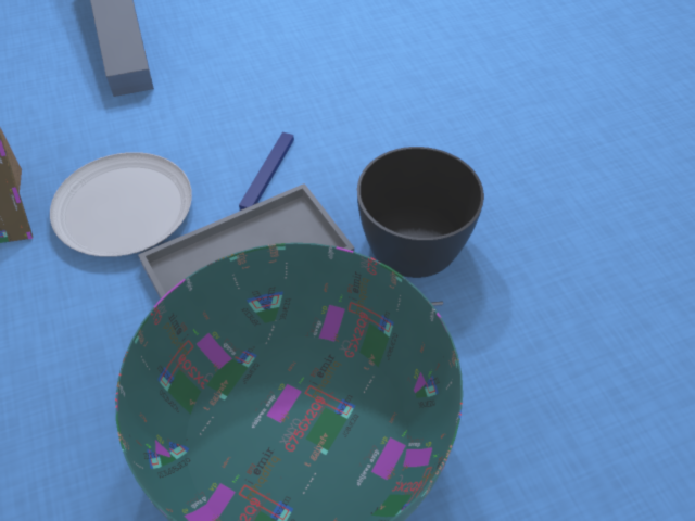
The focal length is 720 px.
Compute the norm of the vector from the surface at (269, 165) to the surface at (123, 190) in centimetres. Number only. 16.4
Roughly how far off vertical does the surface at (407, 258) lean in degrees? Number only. 10
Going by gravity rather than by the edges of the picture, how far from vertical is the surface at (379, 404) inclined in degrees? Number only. 90
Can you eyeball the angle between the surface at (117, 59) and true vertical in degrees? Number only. 75
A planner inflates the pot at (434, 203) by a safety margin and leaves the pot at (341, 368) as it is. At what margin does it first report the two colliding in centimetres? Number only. 5.2
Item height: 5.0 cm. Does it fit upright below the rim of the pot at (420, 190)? Yep.
